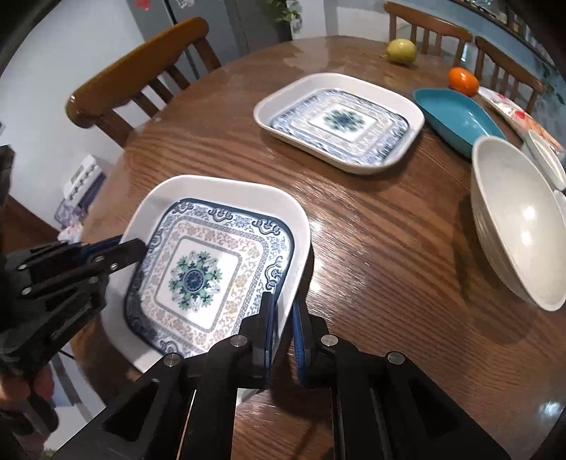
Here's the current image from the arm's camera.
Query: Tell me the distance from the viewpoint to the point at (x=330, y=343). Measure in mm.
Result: 77 mm
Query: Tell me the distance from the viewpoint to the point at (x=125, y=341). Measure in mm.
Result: 125 mm
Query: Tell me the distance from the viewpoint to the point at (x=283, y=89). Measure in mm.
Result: 202 mm
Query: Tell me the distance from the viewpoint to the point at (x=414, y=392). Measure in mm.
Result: 50 mm
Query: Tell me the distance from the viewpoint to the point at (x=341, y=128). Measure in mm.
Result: 186 mm
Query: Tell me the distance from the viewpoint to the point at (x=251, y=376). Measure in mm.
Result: 68 mm
